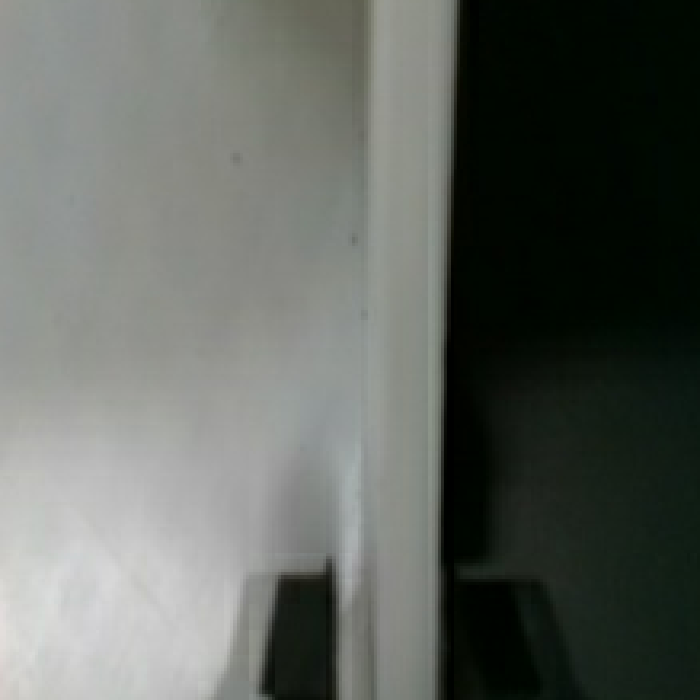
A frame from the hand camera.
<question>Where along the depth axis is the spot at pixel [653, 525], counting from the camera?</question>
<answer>9.5 centimeters</answer>
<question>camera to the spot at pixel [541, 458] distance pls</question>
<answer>9.5 centimeters</answer>
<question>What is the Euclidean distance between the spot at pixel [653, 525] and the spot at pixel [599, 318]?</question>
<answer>2.7 centimeters</answer>
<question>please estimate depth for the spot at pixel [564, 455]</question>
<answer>9.2 centimeters</answer>
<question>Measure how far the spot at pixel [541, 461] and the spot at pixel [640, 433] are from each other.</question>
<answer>1.7 centimeters</answer>
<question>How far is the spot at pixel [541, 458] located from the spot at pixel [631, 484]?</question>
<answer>1.6 centimeters</answer>
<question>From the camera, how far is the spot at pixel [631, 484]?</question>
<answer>9.3 centimeters</answer>
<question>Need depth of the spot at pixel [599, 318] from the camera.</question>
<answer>8.6 centimeters</answer>
